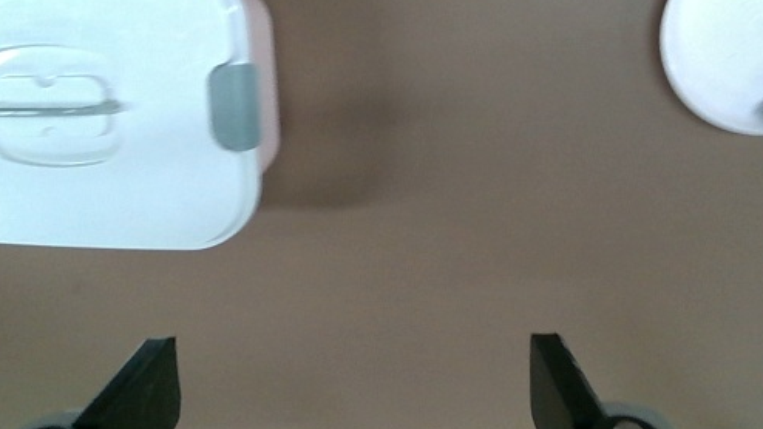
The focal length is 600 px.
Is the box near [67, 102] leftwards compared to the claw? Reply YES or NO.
YES
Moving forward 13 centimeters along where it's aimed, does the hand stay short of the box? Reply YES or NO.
YES
